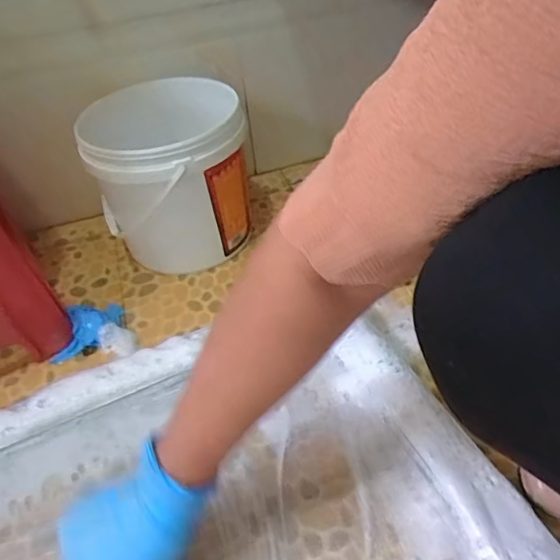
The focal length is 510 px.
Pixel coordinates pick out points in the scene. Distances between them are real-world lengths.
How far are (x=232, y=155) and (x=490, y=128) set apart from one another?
488 millimetres

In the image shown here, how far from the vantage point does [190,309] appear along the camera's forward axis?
26.46 inches

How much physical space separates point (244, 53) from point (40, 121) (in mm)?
332

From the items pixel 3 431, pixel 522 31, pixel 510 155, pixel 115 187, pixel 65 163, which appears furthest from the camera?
pixel 65 163

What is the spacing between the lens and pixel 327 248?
26.5cm

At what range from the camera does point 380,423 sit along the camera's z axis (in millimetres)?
508

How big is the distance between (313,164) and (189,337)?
0.455 m

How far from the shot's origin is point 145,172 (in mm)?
597

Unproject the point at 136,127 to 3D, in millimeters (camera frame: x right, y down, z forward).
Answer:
(-209, -222, 737)

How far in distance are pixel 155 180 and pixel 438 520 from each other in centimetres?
46.2

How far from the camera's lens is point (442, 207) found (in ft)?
0.712

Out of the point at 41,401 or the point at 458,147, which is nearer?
the point at 458,147

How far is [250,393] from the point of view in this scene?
32.3 centimetres

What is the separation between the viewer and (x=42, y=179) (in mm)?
843

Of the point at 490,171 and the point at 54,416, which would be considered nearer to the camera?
the point at 490,171

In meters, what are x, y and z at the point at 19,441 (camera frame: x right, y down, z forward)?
(-0.265, 0.164, 0.517)

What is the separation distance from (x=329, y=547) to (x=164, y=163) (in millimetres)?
436

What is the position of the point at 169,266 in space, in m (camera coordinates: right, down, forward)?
(-0.150, -0.019, 0.690)

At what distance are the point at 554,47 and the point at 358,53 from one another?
88.1 cm

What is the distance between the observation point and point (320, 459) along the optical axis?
50.7 cm

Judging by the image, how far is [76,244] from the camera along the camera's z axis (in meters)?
0.815

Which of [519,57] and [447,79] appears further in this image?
[447,79]

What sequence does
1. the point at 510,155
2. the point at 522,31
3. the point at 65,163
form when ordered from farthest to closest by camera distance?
the point at 65,163, the point at 510,155, the point at 522,31
